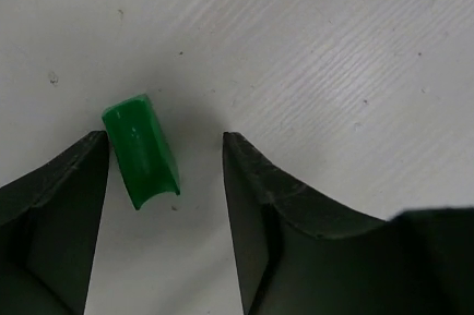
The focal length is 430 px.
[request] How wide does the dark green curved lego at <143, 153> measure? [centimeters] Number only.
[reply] 1.7
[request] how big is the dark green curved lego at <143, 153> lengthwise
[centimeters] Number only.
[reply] 3.3
